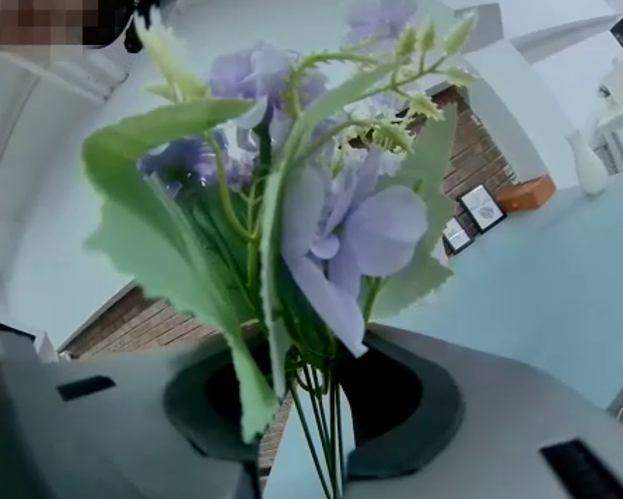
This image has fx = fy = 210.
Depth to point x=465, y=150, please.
The camera is 805mm from point x=465, y=150.
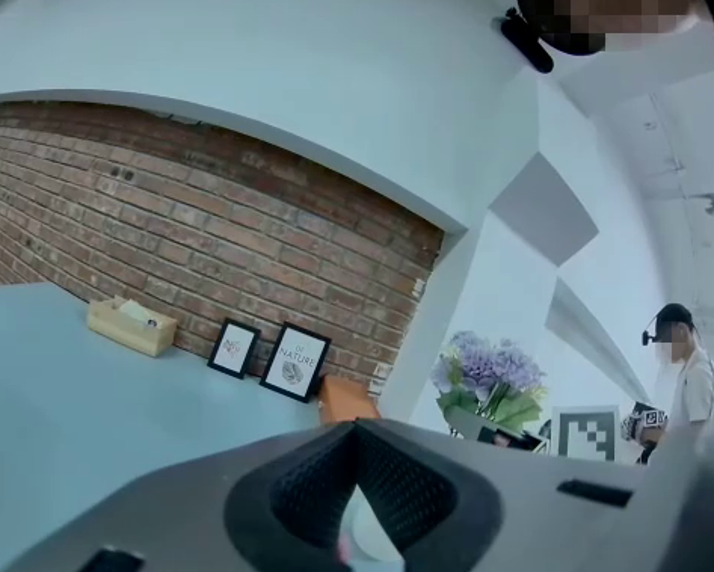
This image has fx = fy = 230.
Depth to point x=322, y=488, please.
The camera is 65mm from point x=322, y=488.
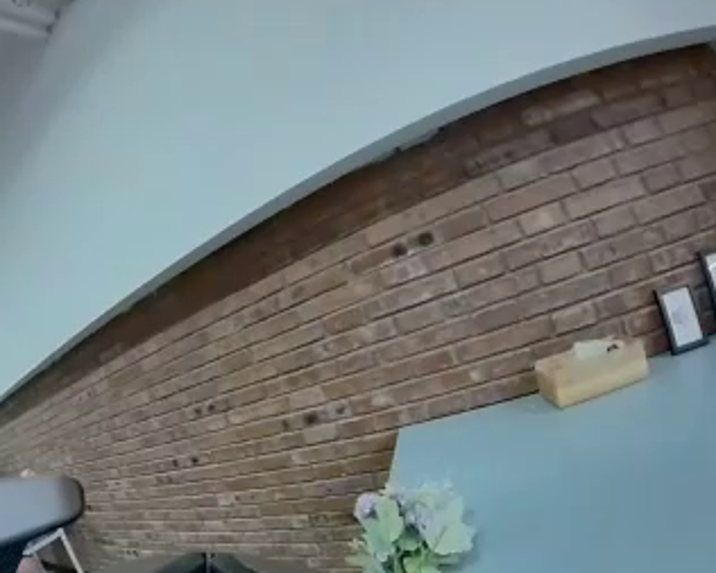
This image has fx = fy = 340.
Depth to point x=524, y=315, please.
The camera is 894mm from point x=524, y=315.
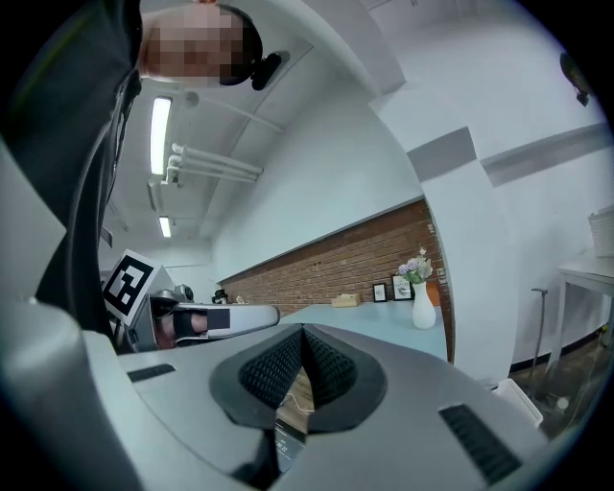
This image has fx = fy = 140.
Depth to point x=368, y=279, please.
The camera is 1170mm from point x=368, y=279.
